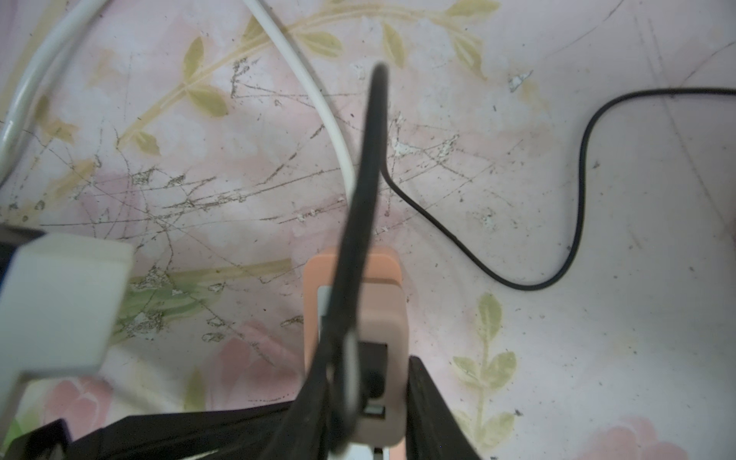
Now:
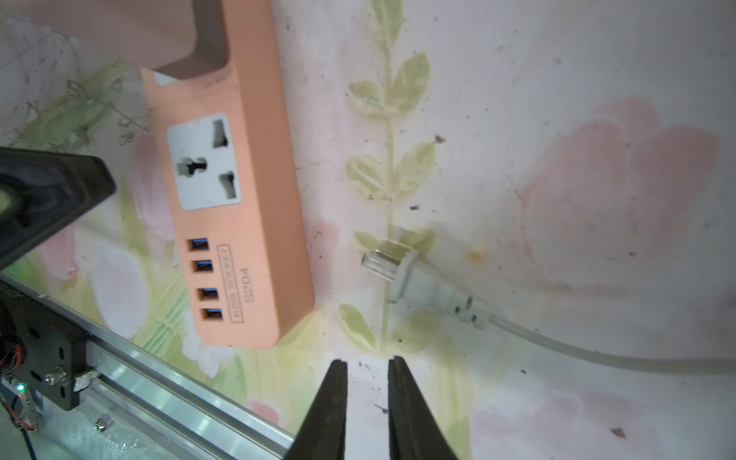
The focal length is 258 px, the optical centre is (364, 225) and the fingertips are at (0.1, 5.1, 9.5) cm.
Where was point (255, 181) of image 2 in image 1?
out of view
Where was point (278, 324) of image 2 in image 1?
out of view
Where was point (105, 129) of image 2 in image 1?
[188, 321]
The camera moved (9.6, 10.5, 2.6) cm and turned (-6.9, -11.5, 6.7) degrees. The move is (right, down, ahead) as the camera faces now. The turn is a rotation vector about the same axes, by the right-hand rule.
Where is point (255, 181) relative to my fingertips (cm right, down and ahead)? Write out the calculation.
Match in image 1: out of view, so can't triangulate
Depth by eye ≈ 10.4 cm
Right of the camera ≈ -4.4 cm
Down from the camera ≈ -1.6 cm
Offset = (right, down, depth) − fingertips = (-4.4, -1.6, 10.4) − (0.1, 5.1, 9.5) = (-4.5, -6.7, 0.9) cm
Between the fingers? no
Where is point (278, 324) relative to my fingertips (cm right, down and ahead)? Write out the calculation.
Match in image 1: out of view, so can't triangulate
Depth by eye ≈ 11.2 cm
Right of the camera ≈ -3.7 cm
Down from the camera ≈ 4.0 cm
Offset = (right, down, depth) − fingertips = (-3.7, 4.0, 11.2) − (0.1, 5.1, 9.5) = (-3.8, -1.1, 1.7) cm
Between the fingers? no
